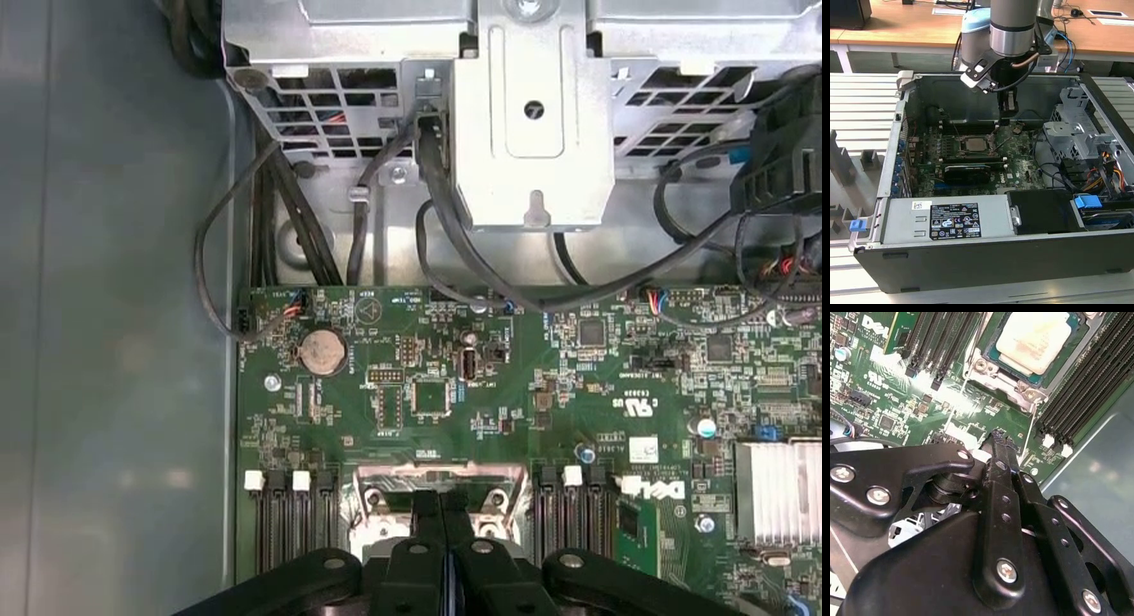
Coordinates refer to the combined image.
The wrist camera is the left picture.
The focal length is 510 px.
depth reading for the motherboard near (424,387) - 9.2 inches.
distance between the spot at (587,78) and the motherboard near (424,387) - 5.5 inches.
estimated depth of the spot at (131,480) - 6.0 inches.
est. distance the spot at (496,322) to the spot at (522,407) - 1.6 inches.
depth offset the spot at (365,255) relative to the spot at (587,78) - 3.8 inches.
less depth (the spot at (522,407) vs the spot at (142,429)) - The spot at (142,429).
